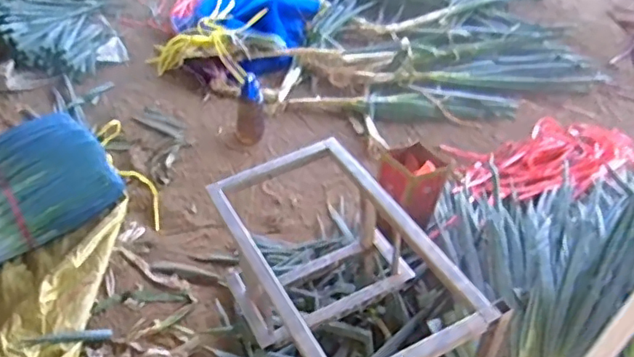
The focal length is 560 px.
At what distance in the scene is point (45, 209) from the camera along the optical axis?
1393mm

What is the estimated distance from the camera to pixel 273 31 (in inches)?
84.85

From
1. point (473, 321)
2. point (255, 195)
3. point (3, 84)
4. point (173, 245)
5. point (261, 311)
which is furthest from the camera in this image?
point (3, 84)

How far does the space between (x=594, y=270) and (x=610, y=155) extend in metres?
0.628

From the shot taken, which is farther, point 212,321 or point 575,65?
point 575,65

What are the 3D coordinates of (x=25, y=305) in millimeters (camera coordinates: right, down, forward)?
(-706, 305, 1292)

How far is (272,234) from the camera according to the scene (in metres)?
1.603

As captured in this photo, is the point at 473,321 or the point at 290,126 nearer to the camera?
the point at 473,321

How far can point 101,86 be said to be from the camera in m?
2.061

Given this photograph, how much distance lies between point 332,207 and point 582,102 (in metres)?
1.048

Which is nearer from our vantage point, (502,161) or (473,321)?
(473,321)

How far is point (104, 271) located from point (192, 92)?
0.858 m

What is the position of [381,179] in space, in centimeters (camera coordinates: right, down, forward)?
(16.5, 0.7, 147.2)

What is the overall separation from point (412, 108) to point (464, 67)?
11.98 inches

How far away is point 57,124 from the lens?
142.0 cm

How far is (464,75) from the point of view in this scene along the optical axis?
213.6cm

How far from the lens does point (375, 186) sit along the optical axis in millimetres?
1132

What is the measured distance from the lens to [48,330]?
129.3cm

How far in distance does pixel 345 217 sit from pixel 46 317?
0.847 meters

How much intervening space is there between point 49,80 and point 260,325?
1419 mm

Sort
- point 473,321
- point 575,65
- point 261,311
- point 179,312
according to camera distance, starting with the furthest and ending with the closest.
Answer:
1. point 575,65
2. point 179,312
3. point 261,311
4. point 473,321

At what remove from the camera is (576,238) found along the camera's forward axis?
1374 mm

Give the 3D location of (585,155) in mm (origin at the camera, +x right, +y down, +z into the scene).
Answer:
(833, -66, 1802)
